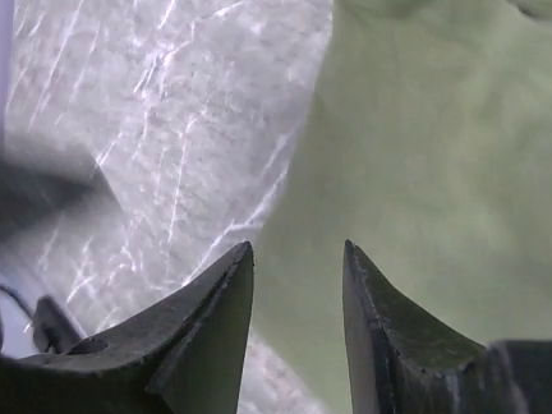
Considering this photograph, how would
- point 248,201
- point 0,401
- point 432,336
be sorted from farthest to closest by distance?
point 248,201 > point 432,336 > point 0,401

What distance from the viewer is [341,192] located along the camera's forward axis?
0.261 meters

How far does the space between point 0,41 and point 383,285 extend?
55.6cm

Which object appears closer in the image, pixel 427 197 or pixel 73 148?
pixel 427 197

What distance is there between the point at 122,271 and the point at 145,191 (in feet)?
0.280

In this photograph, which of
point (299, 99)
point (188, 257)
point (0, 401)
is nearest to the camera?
point (0, 401)

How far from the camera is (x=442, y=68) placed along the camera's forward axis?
0.211 m

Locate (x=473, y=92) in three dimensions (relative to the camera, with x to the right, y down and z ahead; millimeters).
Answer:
(83, -48, 204)

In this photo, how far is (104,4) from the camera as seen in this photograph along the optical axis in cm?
38.6

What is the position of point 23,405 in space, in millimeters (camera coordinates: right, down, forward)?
(-21, 17, 44)

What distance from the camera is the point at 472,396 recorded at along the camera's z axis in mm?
38

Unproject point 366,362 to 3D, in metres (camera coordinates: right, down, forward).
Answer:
(0.015, 0.026, 0.085)

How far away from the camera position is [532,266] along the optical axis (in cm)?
19.9

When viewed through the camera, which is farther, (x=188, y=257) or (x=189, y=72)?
(x=188, y=257)

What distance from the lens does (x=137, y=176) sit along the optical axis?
0.392 metres

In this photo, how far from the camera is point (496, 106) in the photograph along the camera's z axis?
198 millimetres

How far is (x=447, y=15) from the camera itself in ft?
0.652

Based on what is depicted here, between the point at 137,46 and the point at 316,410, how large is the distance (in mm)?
275

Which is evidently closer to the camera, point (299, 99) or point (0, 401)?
point (0, 401)

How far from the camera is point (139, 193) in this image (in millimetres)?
394

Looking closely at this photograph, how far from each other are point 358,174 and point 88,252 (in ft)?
1.008

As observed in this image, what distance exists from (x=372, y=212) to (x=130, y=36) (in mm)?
232
